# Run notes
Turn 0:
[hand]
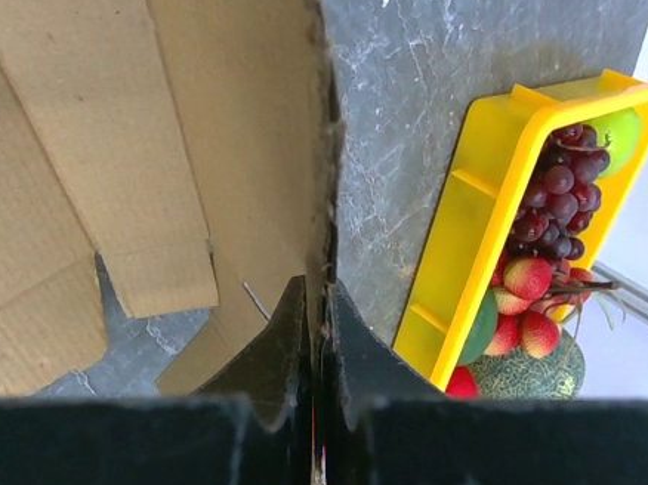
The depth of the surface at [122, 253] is 257 millimetres.
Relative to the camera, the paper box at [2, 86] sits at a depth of 191 millimetres.
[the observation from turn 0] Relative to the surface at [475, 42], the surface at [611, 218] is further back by 197 millimetres.
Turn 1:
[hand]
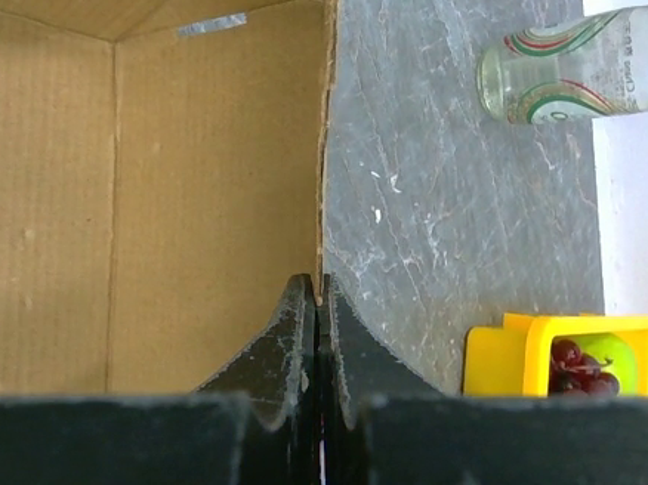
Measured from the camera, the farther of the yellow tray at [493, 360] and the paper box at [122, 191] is the yellow tray.
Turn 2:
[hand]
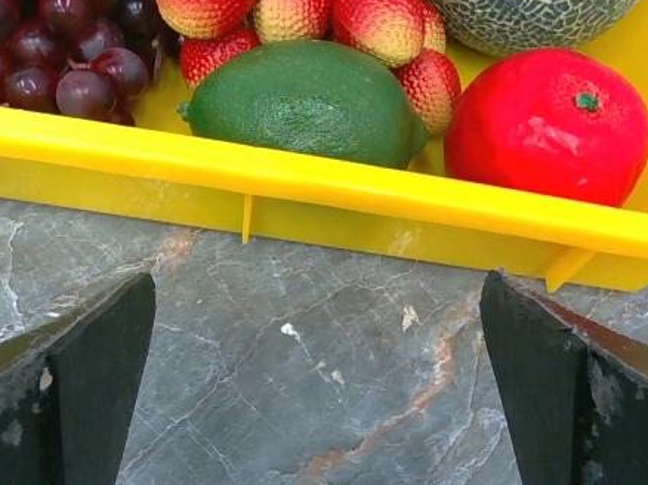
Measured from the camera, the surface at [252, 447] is 198 millimetres away.
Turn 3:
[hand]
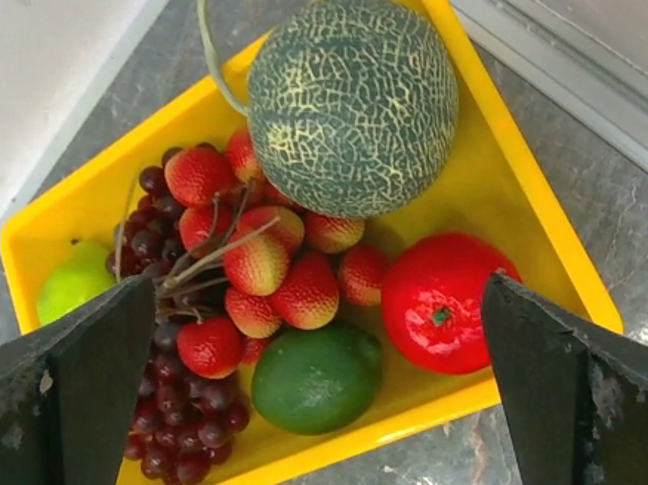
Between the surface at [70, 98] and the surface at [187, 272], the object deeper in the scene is the surface at [70, 98].
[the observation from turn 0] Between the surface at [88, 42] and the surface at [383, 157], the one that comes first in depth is the surface at [88, 42].
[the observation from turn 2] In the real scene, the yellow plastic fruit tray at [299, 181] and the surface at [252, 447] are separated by 92 millimetres, point to point.
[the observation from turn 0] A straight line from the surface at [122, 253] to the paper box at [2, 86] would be 89 millimetres long.
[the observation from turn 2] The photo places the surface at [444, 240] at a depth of 218 millimetres.
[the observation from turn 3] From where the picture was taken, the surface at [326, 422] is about 330 millimetres away.
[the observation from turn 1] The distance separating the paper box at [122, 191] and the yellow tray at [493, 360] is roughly 272 millimetres.
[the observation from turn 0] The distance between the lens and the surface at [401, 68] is 324 millimetres.
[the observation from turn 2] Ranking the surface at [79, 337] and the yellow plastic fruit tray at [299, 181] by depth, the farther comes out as the yellow plastic fruit tray at [299, 181].
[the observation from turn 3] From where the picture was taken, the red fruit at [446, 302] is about 287 millimetres away.
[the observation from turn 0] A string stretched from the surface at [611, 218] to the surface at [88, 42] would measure 510 millimetres.
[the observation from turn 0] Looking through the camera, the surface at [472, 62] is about 369 millimetres away.
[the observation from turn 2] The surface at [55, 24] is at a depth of 211 millimetres.
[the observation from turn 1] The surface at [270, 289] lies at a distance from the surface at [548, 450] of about 155 millimetres.
